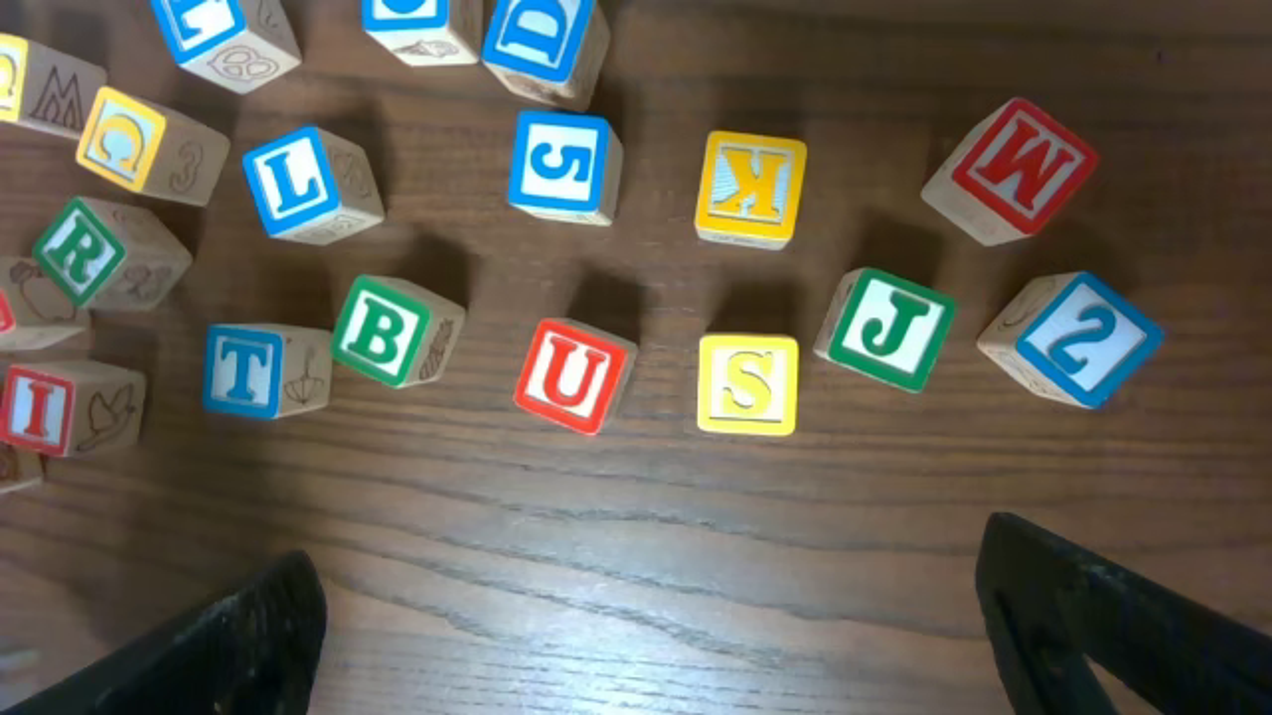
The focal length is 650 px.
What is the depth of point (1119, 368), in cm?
18.2
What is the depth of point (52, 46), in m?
0.26
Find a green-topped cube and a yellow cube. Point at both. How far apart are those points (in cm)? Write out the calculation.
Green-topped cube: at (885, 328), depth: about 19.1 cm
Yellow cube: at (748, 364), depth: about 19.8 cm
Difference in the image plane: about 4.1 cm
Depth difference = 19.8 - 19.1 = 0.7 cm
Straight-line distance = sqrt(difference in the image plane^2 + depth difference^2) = sqrt(4.1^2 + 0.7^2) = 4.2 cm
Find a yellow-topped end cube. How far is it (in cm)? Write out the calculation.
Position in the image: (126, 128)
Edge pixels: (107, 179), (136, 99)
Size in the image = sqrt((136 - 107)^2 + (179 - 99)^2) = 85 px
True size: about 3.0 cm
Distance = focal length * true size / size in the image = 650 * 3.0 / 85 = 22.9 cm
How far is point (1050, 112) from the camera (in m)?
0.21
